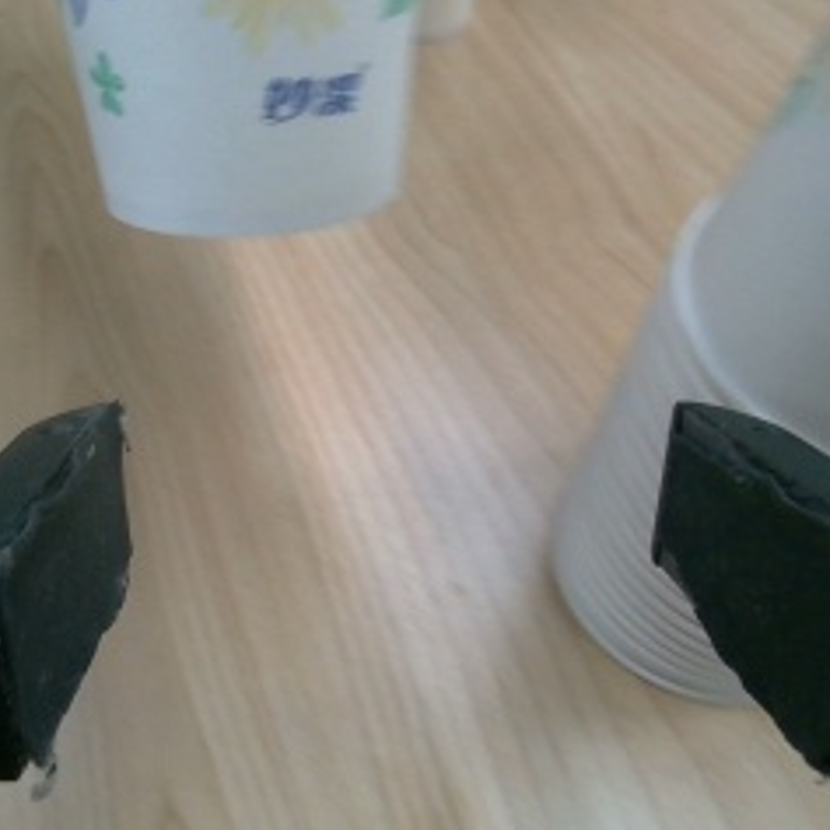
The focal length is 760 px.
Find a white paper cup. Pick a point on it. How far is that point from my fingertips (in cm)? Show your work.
Where the fingertips would meet: pixel (391, 453), depth ≈ 11.2 cm
White paper cup: pixel (243, 82), depth ≈ 10.8 cm
Forward = object depth - fingertip depth = 10.8 - 11.2 = -0.4 cm
Right of the fingertips ≈ -2.1 cm
Down from the fingertips ≈ -5.3 cm
Total distance = √(forward² + right² + down²) = √((-0.4)² + (-2.1)² + (-5.3)²) = 5.7 cm
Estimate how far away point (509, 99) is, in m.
0.306
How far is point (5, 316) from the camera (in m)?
0.250
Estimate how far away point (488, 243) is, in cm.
26.0
